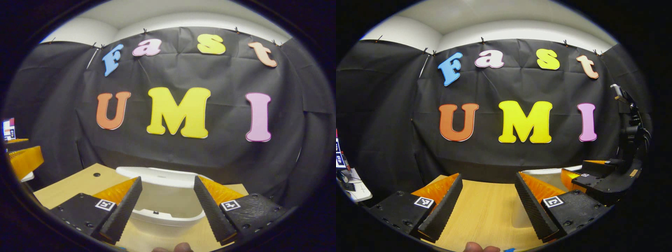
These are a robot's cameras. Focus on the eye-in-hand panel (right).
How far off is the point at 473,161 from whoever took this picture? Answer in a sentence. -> Relative to the camera, the point at 473,161 sits at a depth of 700 mm.
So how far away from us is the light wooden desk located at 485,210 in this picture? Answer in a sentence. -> The z-distance from the camera to the light wooden desk located at 485,210 is 362 mm.
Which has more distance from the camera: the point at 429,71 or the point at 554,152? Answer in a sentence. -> Between the point at 429,71 and the point at 554,152, the one that lies farther from the camera is the point at 429,71.
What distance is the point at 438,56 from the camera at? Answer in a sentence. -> The point at 438,56 lies at roughly 843 mm from the camera.
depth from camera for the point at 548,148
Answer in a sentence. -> The depth of the point at 548,148 is 691 mm.
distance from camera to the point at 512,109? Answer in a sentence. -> The point at 512,109 lies at roughly 713 mm from the camera.
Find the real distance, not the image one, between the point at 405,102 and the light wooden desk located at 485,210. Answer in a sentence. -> Taking depth into account, the point at 405,102 and the light wooden desk located at 485,210 are 1056 mm apart.
